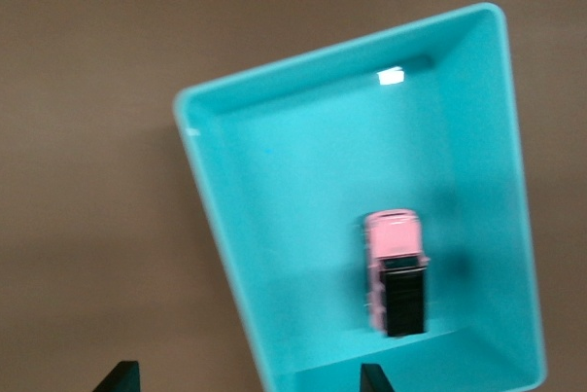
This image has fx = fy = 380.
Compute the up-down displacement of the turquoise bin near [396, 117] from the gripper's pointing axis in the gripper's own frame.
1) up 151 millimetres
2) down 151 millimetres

1

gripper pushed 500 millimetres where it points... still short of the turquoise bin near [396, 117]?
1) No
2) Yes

1

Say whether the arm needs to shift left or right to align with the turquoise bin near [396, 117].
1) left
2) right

2

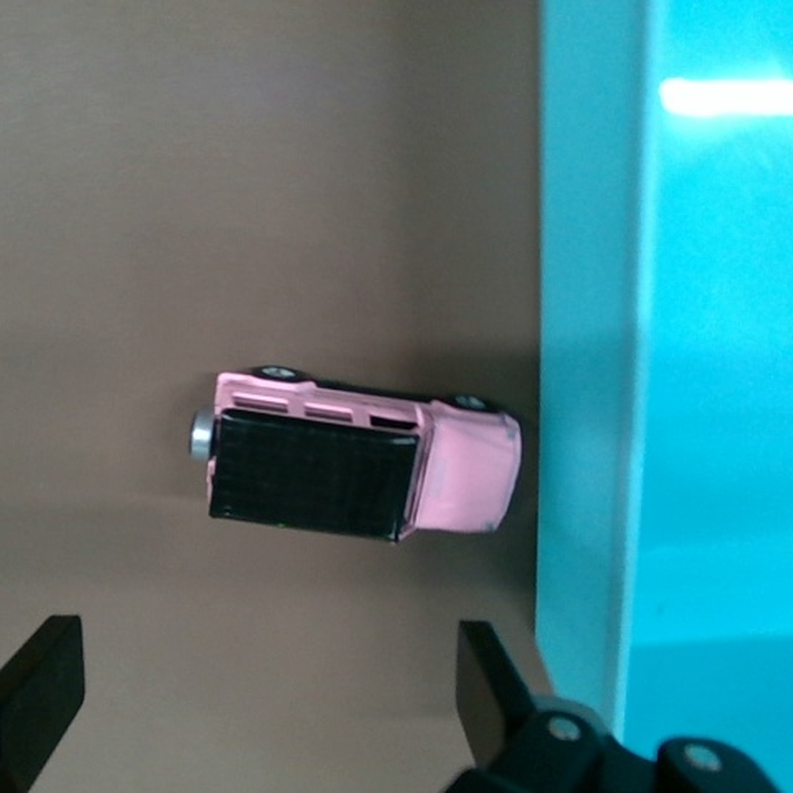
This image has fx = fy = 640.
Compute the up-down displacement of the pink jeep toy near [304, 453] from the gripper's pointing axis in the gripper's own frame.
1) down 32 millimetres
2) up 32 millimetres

2

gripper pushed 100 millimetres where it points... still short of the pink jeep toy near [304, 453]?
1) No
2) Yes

1

